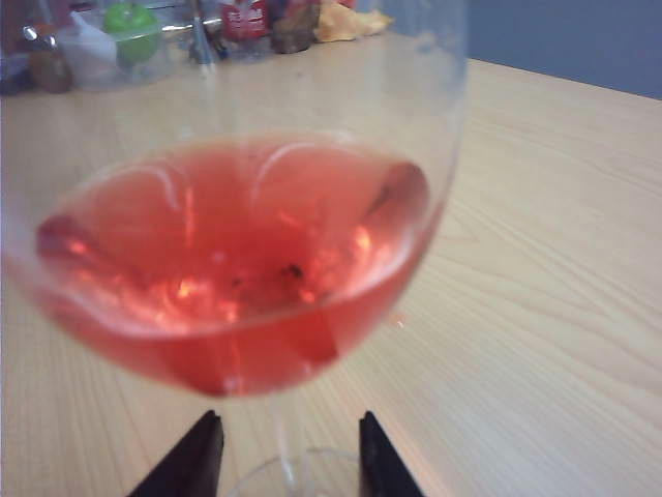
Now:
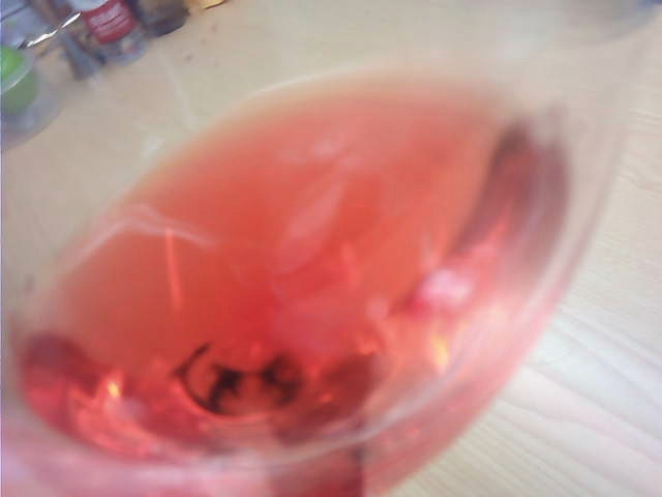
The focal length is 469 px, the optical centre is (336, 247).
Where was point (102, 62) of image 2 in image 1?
[222, 57]
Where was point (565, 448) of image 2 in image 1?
[633, 408]
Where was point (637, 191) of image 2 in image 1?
out of view
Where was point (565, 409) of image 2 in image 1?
[637, 377]
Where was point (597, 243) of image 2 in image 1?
out of view
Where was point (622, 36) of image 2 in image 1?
out of view
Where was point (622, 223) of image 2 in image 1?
out of view
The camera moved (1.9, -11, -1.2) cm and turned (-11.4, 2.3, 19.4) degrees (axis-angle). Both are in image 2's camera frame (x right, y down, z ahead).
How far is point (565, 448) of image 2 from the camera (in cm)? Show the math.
Match in image 1: (633, 408)
Lens distortion: small
Corrected for the turn = (633, 408) rotated by (11.4, -2.3, -19.4) degrees = (620, 211)
Shift in y = 211 - 448 = -237 px
Pixels from centre = 211 - 247 = -36 px
Depth = (focal length · move down - pixels from centre · move ahead) / shift = (469 · (-11) - (-36) · (-1.2)) / (-237) = (-5159 - 43.2) / (-237) = -5202.2 / (-237) = 22.0 cm
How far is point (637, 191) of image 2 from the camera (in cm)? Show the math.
Match in image 1: out of view, so can't triangulate
Depth by eye ≈ 30.3 cm
